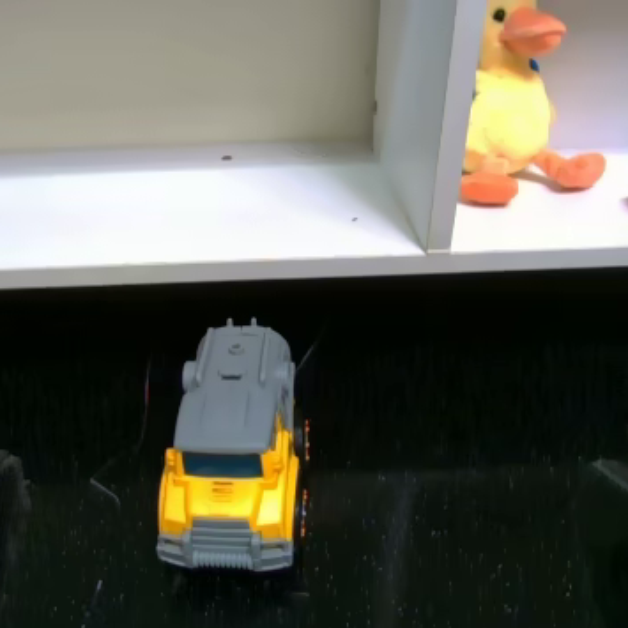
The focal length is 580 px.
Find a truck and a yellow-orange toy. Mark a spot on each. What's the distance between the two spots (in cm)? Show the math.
Truck: pixel (232, 489), depth ≈ 23.4 cm
Yellow-orange toy: pixel (522, 32), depth ≈ 32.6 cm
Offset across the image ≈ 28.4 cm
Depth offset = 32.6 − 23.4 = 9.2 cm
Straight-line distance = √(offset across the image² + depth offset²) = √(28.4² + 9.2²) = 29.9 cm
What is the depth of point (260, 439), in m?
0.230
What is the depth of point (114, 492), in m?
0.290
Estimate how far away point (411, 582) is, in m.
0.245
